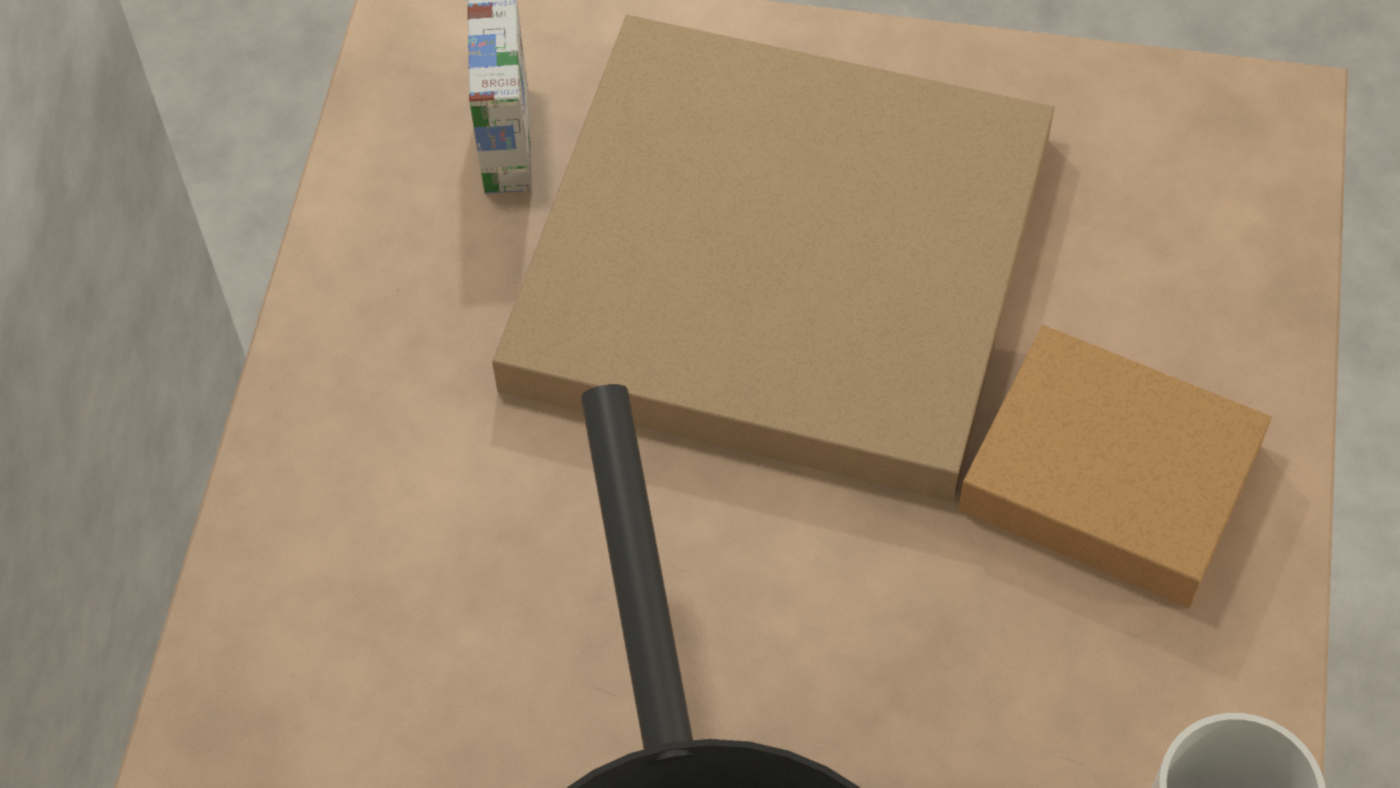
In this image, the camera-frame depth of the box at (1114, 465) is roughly 116.9 cm.
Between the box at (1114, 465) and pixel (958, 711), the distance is 14.6 cm.
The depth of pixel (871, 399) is 119.1 cm.
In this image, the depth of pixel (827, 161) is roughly 126.6 cm.
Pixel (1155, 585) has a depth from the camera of 116.0 cm.
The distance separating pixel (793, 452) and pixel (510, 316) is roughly 16.3 cm.
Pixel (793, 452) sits 119.8 cm from the camera.
